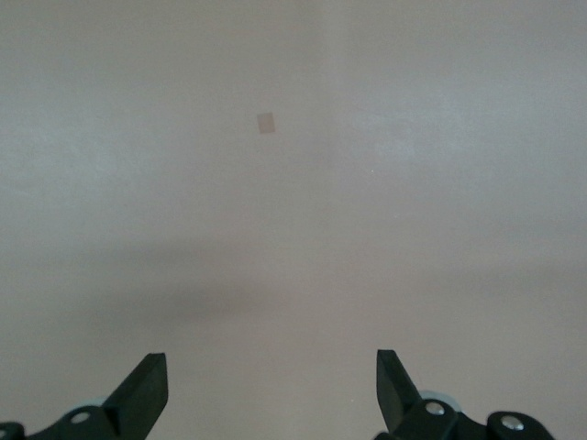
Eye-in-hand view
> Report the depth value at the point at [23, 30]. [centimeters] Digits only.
51.1
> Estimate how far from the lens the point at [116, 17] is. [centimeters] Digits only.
51.1
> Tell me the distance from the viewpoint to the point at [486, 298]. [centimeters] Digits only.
57.0
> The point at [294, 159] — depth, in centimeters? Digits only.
53.9
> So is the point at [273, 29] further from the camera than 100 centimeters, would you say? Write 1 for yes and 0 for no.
0
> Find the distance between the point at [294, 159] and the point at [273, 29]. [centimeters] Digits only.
18.9
